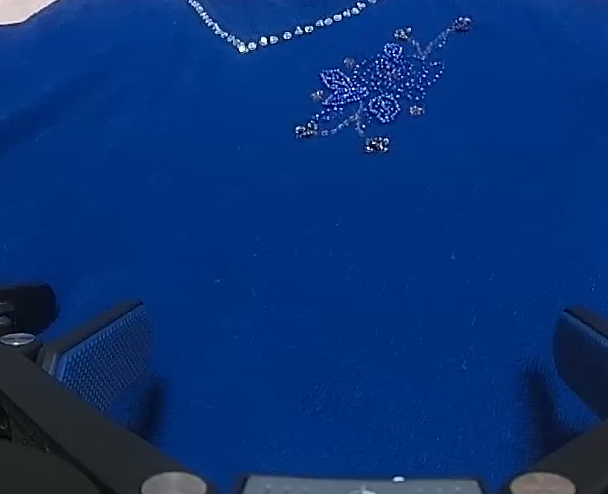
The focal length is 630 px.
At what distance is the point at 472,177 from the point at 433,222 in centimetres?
2.7

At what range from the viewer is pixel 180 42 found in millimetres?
359

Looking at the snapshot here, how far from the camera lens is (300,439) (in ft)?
0.552

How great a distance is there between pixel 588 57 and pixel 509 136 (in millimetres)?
73

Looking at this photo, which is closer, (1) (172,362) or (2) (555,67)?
(1) (172,362)

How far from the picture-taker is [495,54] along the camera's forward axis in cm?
28.4

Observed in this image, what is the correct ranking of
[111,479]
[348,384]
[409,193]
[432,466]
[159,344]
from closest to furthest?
[111,479]
[432,466]
[348,384]
[159,344]
[409,193]

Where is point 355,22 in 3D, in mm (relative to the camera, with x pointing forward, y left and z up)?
(333, -28, 125)

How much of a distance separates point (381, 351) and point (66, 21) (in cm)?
36.3

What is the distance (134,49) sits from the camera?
36.3cm

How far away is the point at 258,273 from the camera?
0.217 m

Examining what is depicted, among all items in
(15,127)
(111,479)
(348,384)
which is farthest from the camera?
(15,127)

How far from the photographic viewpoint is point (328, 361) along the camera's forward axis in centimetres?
18.5

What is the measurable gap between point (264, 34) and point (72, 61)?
125mm

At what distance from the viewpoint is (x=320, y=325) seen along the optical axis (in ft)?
0.642

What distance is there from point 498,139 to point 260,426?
5.71 inches

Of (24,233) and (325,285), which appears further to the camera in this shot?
(24,233)

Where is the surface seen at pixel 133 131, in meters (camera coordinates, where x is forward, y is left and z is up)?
(0.298, 0.085, 0.055)

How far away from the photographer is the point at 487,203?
0.710ft

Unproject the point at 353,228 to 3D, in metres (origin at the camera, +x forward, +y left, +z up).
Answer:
(0.223, -0.017, 0.007)

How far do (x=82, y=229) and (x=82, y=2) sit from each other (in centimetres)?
27.2

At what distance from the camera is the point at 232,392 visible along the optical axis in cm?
18.4

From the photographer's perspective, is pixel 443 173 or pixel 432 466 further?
pixel 443 173
